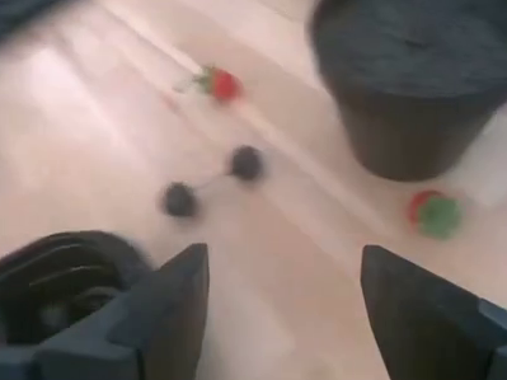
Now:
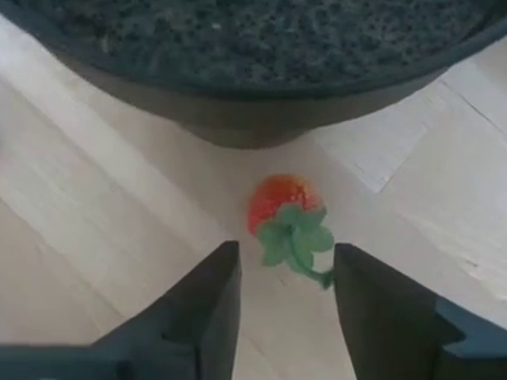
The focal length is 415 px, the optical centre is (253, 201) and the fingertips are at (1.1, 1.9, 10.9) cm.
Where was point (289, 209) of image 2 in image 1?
[433, 200]
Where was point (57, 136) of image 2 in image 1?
[302, 175]
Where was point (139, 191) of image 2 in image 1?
[344, 203]
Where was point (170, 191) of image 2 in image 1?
[360, 204]
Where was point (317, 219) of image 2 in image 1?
[451, 208]
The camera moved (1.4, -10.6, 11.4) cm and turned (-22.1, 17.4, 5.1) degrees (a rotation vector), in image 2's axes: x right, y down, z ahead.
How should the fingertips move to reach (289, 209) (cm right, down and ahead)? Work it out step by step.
Same point in image 1: (433, 200)
Lens distortion: small
Without the rotation = (433, 200) rotated by (22.1, -17.4, -5.1) degrees = (296, 26)
Shift in y = 26 - 209 = -183 px
Pixels from centre = 26 - 201 = -175 px
Depth = (focal length × move down - pixels from centre × move ahead) / shift = (415 × (-10.6) - (-175) × 11.4) / (-183) = (-4399 - (-1995)) / (-183) = -2404 / (-183) = 13.1 cm
Right of the camera = (x - centre x) × depth / focal length = (289 - 253) × 13.1 / 415 = 1.1 cm
Down from the camera = (y - centre y) × depth / focal length = (209 - 201) × 13.1 / 415 = 0.3 cm
Offset = (right, down, depth) - fingertips = (1.1, 0.3, 13.1) - (1.1, 1.9, 10.9) = (0.0, -1.6, 2.2) cm
Between the fingers? no
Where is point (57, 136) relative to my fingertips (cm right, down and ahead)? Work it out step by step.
Same point in image 1: (302, 175)
Lens distortion: small
Without the rotation = (302, 175) rotated by (22.1, -17.4, -5.1) degrees = (161, 0)
Shift in y = 0 - 136 = -136 px
Pixels from centre = 0 - 201 = -201 px
Depth = (focal length × move down - pixels from centre × move ahead) / shift = (415 × (-10.6) - (-201) × 11.4) / (-136) = (-4399 - (-2291.4)) / (-136) = -2107.6 / (-136) = 15.5 cm
Right of the camera = (x - centre x) × depth / focal length = (57 - 253) × 15.5 / 415 = -7.3 cm
Down from the camera = (y - centre y) × depth / focal length = (136 - 201) × 15.5 / 415 = -2.4 cm
Offset = (right, down, depth) - fingertips = (-7.3, -2.4, 15.5) - (1.1, 1.9, 10.9) = (-8.4, -4.3, 4.6) cm
Between the fingers? no
